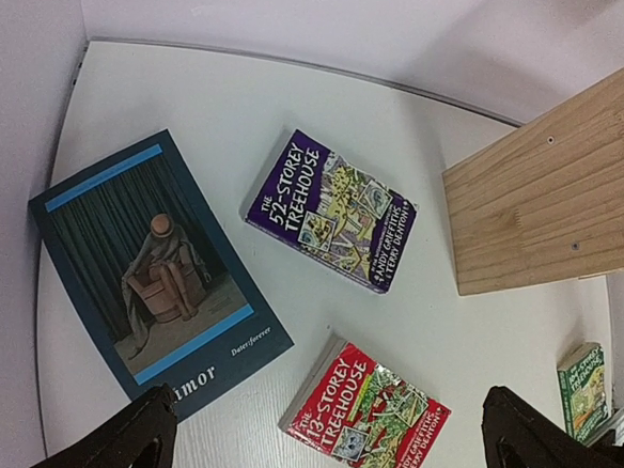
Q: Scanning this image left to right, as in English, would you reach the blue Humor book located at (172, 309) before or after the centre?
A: before
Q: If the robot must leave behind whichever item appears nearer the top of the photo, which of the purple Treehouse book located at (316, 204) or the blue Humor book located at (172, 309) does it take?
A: the blue Humor book
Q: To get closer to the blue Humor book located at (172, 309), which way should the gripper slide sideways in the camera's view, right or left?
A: left
